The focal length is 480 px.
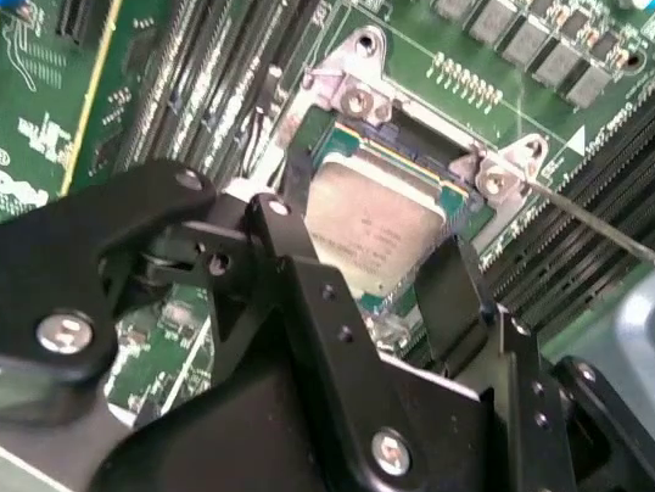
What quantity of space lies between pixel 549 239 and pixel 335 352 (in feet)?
0.350

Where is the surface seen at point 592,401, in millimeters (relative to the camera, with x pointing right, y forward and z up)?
(60, 106, -35)

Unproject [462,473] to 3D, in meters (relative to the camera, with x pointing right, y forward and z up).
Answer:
(0.022, 0.077, -0.036)

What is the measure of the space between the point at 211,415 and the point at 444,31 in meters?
0.108

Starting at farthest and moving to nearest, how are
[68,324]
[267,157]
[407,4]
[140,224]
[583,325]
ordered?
1. [583,325]
2. [267,157]
3. [407,4]
4. [140,224]
5. [68,324]

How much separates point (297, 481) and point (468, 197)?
105mm

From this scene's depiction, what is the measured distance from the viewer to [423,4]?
0.120 m

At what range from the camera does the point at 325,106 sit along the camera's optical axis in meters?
0.135

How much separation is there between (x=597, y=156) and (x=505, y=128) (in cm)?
2.9

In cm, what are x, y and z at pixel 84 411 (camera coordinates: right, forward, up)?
(-3.2, 6.4, -2.2)

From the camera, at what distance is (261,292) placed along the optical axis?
9.9cm

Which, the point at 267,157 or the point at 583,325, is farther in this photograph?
the point at 583,325

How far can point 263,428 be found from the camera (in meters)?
0.067

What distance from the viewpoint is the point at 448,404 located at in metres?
0.089

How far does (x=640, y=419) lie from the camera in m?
0.141

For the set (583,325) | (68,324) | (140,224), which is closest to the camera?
(68,324)

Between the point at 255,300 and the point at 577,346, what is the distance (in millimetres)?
131

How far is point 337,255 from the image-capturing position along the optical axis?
156mm

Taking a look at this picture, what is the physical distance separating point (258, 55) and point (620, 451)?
12.8 centimetres

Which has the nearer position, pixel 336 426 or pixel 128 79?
pixel 336 426

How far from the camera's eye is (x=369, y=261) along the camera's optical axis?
0.515 ft

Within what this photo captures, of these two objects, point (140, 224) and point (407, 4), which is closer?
point (140, 224)

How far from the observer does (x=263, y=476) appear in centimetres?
6.1
